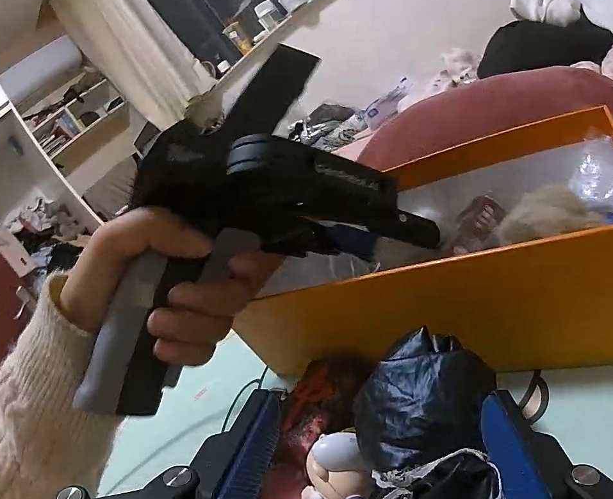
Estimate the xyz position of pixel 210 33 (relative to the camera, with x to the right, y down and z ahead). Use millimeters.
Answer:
(-536, -1114, 1790)

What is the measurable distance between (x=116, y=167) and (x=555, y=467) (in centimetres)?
266.4

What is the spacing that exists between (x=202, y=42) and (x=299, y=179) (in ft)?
6.793

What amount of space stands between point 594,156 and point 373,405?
0.577 feet

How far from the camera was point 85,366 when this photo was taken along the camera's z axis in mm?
165

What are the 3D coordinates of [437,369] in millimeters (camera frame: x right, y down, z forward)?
(39, 36, 110)

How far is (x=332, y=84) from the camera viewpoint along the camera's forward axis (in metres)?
1.590

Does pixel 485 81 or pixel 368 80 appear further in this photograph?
pixel 368 80

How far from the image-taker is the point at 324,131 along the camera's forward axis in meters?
1.603

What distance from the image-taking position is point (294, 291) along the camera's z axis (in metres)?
0.189

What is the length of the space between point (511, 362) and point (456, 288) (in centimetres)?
4.8

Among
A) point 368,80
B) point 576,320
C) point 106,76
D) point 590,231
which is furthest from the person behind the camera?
point 106,76

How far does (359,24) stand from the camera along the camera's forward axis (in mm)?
1341

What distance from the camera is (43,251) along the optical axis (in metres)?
1.845

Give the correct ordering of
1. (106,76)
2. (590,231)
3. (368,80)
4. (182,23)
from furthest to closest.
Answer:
(106,76) > (182,23) > (368,80) > (590,231)

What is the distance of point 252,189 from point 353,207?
4.6 cm

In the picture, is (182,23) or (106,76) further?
(106,76)

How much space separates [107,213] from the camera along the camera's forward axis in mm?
2190

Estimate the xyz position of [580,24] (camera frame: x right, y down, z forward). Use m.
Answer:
(0.622, -0.584, 0.676)

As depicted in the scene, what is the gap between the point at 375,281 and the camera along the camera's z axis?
157 mm

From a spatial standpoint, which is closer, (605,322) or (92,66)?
(605,322)

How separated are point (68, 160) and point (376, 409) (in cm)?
268.1

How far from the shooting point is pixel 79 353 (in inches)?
6.43
